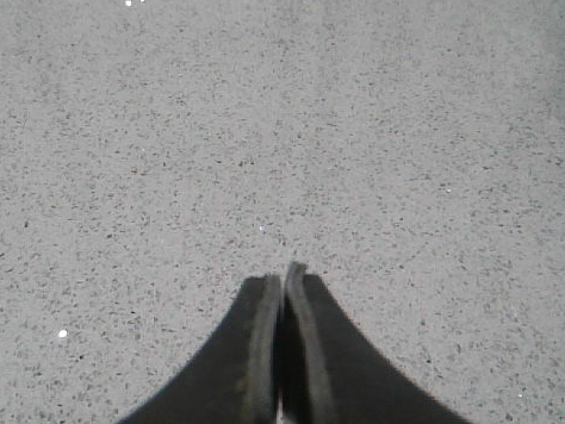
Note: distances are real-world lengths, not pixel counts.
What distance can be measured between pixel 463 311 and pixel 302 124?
0.518 feet

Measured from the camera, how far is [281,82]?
1.347 ft

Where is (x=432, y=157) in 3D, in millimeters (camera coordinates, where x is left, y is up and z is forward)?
(-94, 34, 366)

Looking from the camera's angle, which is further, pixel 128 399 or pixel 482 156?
pixel 482 156

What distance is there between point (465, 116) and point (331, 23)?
136mm

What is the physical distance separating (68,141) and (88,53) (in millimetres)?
93

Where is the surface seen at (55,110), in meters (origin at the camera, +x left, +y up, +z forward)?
(0.153, 0.069, 0.393)

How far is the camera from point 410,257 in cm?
32.0

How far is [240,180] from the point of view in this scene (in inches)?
13.94

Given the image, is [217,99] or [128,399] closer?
[128,399]

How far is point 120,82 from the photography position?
411 mm

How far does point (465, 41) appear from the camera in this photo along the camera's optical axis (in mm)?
441

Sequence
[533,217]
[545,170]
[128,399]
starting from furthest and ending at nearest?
[545,170]
[533,217]
[128,399]

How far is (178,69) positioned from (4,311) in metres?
0.205

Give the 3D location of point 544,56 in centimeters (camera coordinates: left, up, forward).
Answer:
(-19.3, 11.5, 42.8)

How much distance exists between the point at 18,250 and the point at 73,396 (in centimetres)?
9.3

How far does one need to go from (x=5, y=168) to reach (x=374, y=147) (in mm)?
230

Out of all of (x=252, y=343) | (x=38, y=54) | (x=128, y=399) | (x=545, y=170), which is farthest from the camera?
(x=38, y=54)

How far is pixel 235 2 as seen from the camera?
1.552ft

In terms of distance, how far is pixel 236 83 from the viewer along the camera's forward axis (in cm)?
41.1

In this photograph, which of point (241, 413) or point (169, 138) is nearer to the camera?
point (241, 413)

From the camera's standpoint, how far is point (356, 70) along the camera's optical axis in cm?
41.9

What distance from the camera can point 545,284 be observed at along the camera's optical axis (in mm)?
310
